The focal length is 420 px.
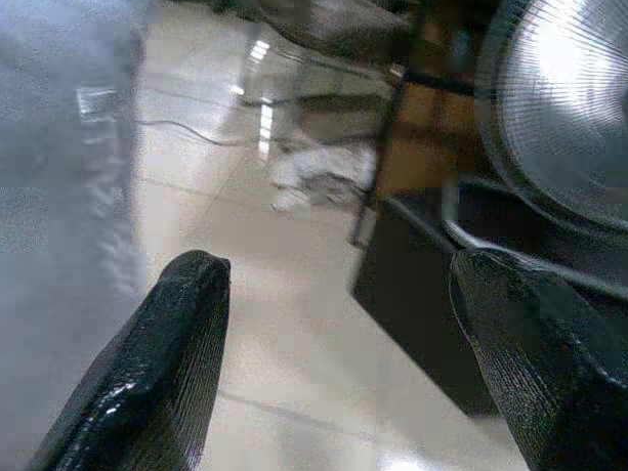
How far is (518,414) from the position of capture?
7.4 cm

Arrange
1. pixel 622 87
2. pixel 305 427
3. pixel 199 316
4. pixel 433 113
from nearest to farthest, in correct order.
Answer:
pixel 199 316, pixel 622 87, pixel 305 427, pixel 433 113

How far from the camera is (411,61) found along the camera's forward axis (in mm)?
840

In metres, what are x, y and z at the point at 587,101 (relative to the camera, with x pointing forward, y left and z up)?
(0.559, -0.364, 0.178)

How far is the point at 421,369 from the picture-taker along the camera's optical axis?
859mm

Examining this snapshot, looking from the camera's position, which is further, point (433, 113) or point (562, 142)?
point (433, 113)

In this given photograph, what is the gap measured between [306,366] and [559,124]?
1.973 ft

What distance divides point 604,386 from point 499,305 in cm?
2.3

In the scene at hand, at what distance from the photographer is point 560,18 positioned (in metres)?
0.540

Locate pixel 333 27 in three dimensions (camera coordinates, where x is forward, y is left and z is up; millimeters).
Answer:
(1160, -54, 582)

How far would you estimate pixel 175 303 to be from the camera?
70mm

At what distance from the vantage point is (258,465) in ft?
2.263

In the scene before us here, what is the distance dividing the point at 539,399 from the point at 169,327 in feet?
0.199

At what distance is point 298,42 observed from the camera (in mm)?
1188

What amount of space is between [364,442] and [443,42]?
30.65 inches

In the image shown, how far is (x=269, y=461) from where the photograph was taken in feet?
2.289

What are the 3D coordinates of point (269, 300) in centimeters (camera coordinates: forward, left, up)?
(92.5, 9.8, -14.3)

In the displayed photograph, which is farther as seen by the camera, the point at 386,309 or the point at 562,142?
the point at 386,309

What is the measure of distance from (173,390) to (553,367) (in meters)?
0.059

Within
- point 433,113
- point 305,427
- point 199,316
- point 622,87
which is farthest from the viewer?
point 433,113

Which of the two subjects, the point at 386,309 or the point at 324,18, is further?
the point at 324,18

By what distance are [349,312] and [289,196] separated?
40.8cm

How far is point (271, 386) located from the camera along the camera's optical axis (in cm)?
79.3
